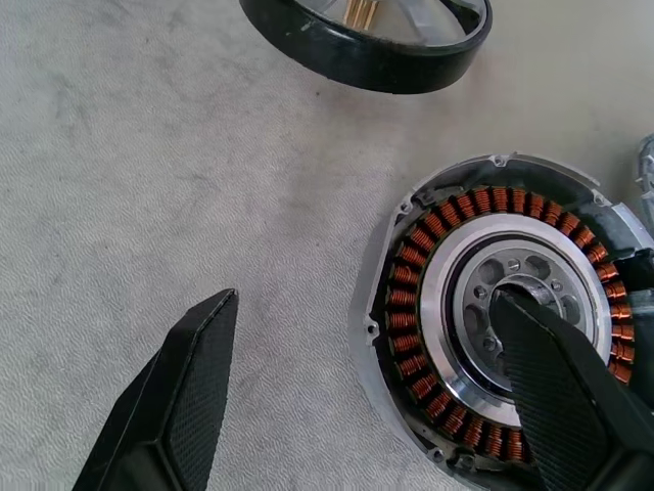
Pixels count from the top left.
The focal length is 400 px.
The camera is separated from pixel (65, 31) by 15 cm.
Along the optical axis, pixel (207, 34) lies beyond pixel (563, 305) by 4 cm.
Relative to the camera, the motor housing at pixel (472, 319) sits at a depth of 12 cm.
